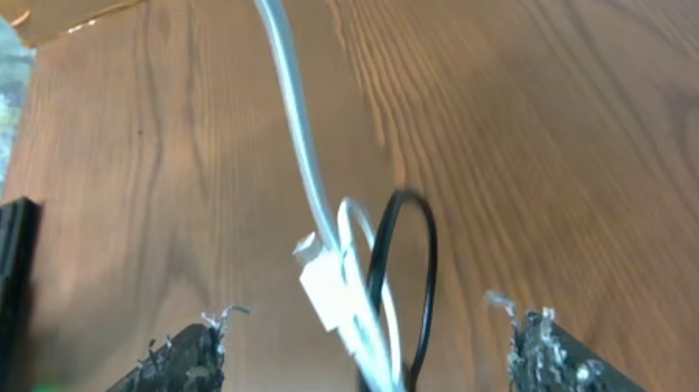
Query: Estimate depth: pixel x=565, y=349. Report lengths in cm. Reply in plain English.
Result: In camera coordinates, pixel x=565, y=349 has a depth of 8.1 centimeters.
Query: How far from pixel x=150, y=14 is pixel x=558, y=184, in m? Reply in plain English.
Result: Pixel x=150, y=14 lies at a distance from pixel x=558, y=184 of about 0.633 meters.
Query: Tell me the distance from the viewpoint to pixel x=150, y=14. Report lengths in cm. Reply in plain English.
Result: From the viewpoint of this photo, pixel x=150, y=14 is 74.8 centimeters away.
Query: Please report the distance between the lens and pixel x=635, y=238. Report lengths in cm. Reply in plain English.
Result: Pixel x=635, y=238 has a depth from the camera of 36.8 centimeters.
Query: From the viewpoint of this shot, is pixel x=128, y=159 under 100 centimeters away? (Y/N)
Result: Y
